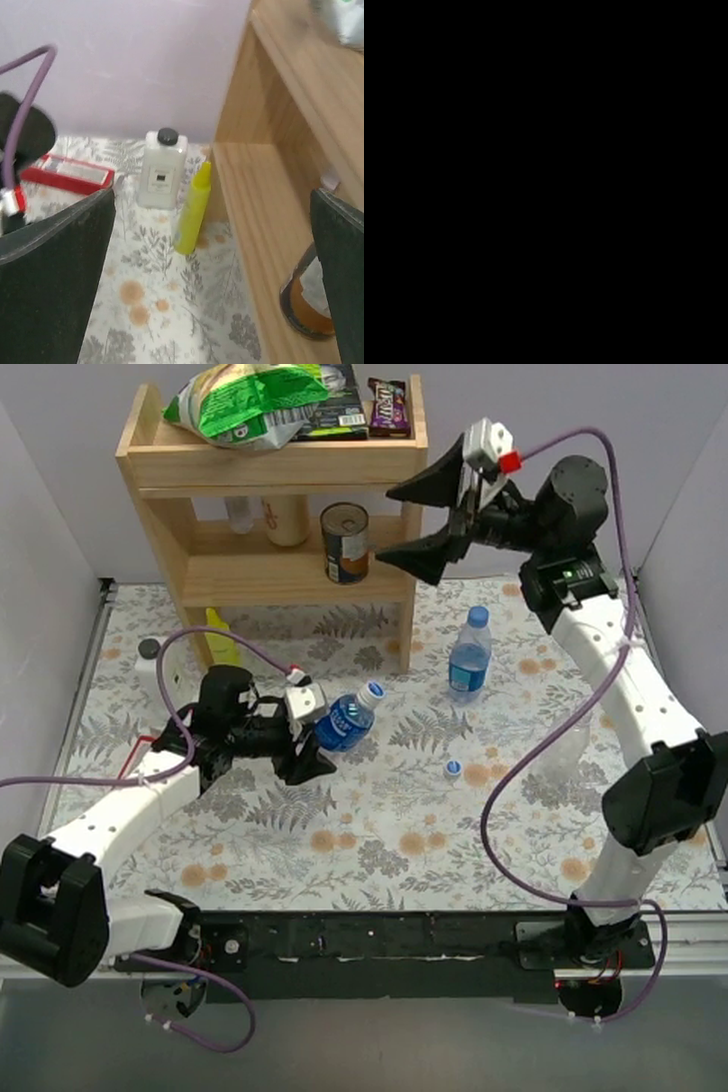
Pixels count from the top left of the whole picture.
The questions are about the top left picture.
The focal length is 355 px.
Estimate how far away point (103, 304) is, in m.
0.551
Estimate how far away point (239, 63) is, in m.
0.480
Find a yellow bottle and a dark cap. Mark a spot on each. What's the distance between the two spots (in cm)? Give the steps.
Yellow bottle: pixel (193, 206), depth ~ 56.6 cm
Dark cap: pixel (167, 137), depth ~ 60.6 cm
Difference across the image ~ 12.2 cm
Depth difference = 60.6 - 56.6 = 4.0 cm
Distance = sqrt(difference across the image**2 + depth difference**2) = sqrt(12.2**2 + 4.0**2) = 12.8 cm
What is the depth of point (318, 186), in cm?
54.4
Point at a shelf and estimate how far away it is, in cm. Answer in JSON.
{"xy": [254, 242], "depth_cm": 43.9}
